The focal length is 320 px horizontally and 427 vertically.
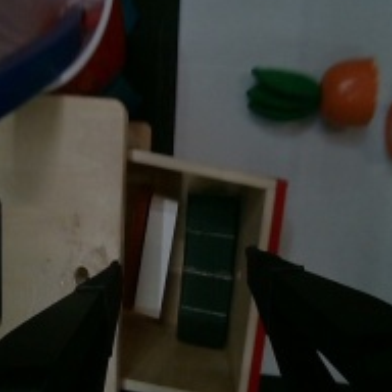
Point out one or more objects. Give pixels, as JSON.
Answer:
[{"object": "drawer", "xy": [201, 292]}, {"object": "little wooden cabinet", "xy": [19, 221]}]

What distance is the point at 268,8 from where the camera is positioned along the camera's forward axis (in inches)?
14.15

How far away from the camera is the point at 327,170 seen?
359mm

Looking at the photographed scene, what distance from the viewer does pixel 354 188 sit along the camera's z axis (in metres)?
0.360

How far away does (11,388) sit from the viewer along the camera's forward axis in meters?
0.066

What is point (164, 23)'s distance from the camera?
354 mm

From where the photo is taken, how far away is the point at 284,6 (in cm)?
36.0
